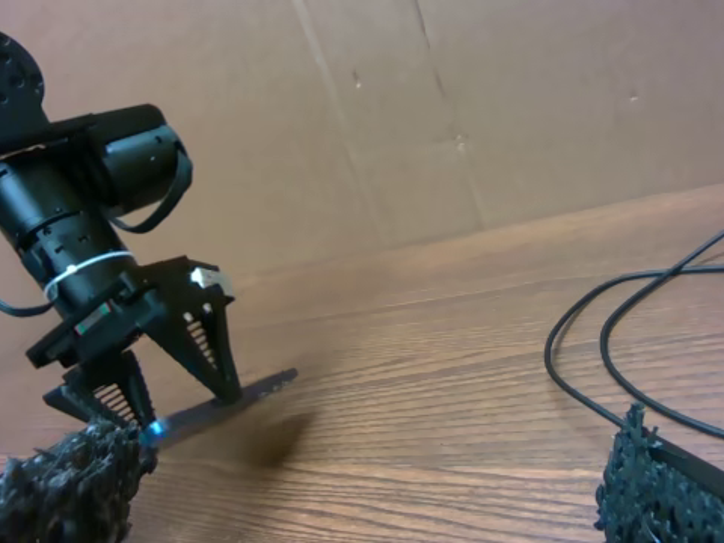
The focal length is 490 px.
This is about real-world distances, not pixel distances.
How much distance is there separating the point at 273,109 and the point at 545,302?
0.440 metres

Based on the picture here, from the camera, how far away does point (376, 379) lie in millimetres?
440

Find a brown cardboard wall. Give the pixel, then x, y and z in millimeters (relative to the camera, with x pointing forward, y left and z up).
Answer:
[501,107], at (558, -161, 189)

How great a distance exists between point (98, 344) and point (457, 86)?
1.507 feet

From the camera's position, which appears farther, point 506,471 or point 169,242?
point 169,242

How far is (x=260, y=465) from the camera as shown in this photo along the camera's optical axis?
0.398 m

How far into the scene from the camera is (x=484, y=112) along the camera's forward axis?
56.8 cm

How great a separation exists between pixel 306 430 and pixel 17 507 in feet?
1.190

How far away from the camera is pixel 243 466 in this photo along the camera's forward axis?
0.403m

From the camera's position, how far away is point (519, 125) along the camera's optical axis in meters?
0.560

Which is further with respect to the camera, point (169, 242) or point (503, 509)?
point (169, 242)

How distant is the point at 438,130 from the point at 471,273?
0.610 ft

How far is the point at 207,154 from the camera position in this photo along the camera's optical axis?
74.3cm

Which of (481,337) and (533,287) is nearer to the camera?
(481,337)

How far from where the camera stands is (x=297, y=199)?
0.724 meters

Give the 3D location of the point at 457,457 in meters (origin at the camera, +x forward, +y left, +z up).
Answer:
(0.327, -0.065, -0.125)

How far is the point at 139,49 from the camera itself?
696 millimetres

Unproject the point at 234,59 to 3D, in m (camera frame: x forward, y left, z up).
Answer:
(0.650, 0.169, 0.281)
